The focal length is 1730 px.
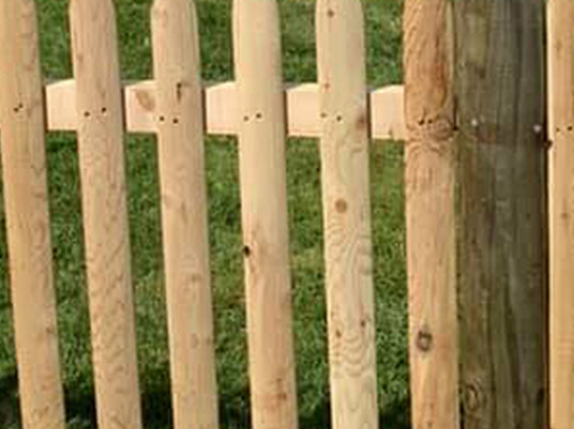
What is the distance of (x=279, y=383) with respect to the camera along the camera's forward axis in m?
3.31

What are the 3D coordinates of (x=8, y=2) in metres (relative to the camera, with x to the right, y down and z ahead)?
(-0.52, -0.39, 3.21)

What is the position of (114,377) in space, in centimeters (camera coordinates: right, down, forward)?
(-33, 32, 340)

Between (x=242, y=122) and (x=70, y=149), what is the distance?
13.3ft

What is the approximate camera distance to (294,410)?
3.35m

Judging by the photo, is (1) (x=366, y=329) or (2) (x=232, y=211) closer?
(1) (x=366, y=329)

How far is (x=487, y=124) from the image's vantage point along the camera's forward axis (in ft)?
9.74

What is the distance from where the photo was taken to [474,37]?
115 inches

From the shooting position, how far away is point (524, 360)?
309 centimetres

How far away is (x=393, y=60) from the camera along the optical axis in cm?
814

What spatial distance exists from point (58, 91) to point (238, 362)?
1935 millimetres

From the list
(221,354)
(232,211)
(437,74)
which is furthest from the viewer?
(232,211)

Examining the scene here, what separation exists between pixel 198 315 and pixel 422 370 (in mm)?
445

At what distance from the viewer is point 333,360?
129 inches

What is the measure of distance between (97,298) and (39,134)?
337 millimetres

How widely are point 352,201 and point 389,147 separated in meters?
3.99

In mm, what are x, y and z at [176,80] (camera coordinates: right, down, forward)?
(-204, -249, 3195)

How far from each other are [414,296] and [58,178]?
12.5 ft

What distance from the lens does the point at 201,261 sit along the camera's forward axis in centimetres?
328

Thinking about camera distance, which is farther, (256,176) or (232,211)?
(232,211)

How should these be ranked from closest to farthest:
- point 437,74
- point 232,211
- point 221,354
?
1. point 437,74
2. point 221,354
3. point 232,211

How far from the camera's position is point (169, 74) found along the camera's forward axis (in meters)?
3.19
